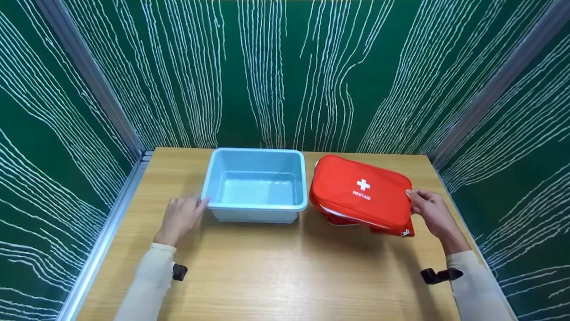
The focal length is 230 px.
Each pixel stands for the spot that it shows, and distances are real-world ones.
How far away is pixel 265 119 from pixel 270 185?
23.6 centimetres

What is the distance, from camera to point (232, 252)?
68.3cm

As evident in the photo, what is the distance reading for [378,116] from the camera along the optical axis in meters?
0.82

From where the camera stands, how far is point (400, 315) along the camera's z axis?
0.59m

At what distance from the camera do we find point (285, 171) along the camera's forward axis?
81.2cm

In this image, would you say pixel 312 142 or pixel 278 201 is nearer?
pixel 278 201

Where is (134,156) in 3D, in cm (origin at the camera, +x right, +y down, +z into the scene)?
(-55.8, -2.3, 94.1)

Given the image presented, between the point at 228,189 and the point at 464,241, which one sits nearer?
the point at 464,241

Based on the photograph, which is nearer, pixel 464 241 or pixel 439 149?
pixel 464 241

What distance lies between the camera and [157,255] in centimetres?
48.1

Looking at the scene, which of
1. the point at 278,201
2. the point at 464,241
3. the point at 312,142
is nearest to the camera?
the point at 464,241

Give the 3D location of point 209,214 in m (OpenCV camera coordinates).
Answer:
(-0.209, 0.167, 0.760)

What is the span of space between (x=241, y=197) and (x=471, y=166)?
796 millimetres

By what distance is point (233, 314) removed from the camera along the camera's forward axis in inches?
23.07

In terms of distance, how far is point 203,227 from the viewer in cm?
73.5

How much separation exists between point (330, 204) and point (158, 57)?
0.62 metres

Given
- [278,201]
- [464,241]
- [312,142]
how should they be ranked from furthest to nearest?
[312,142] → [278,201] → [464,241]

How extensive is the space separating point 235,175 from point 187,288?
0.37m

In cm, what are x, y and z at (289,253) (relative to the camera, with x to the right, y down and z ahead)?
(4.5, 26.4, 68.2)

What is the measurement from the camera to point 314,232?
73.4 cm

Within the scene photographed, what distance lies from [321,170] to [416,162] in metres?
0.53

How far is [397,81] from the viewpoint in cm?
71.0

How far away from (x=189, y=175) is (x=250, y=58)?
453mm
